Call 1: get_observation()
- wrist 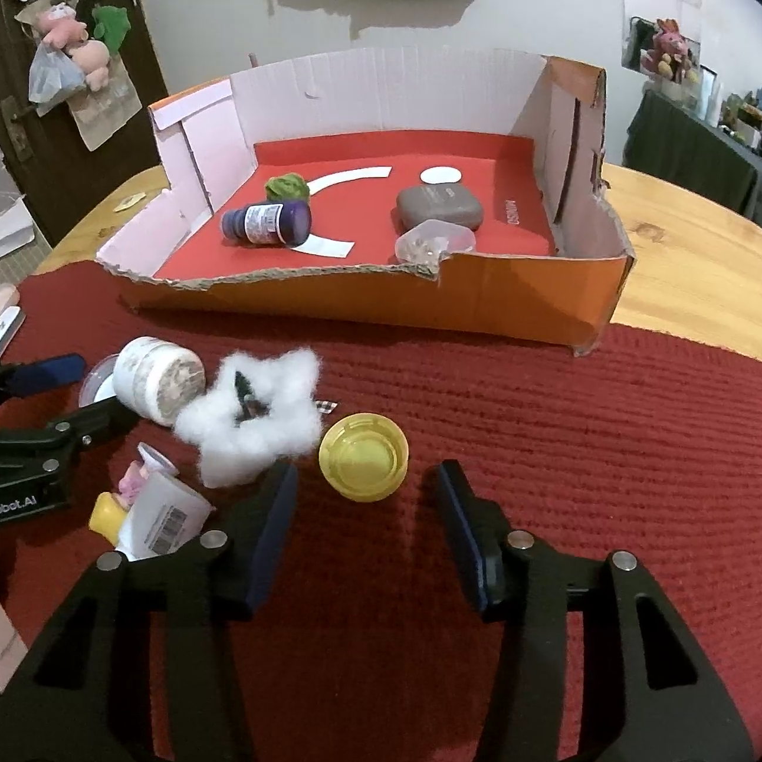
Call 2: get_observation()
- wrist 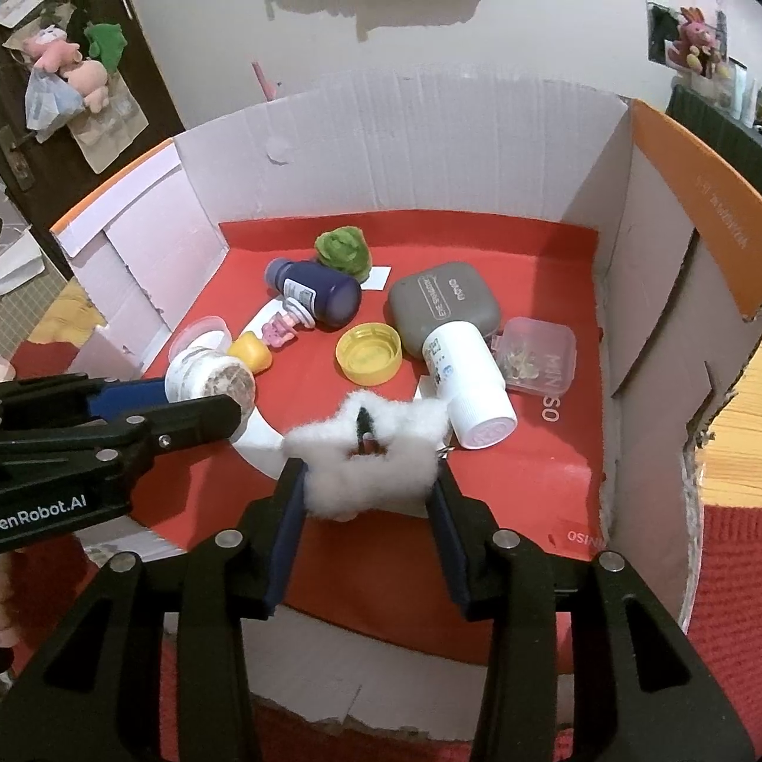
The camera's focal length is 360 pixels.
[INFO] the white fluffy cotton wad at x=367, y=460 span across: 48 mm
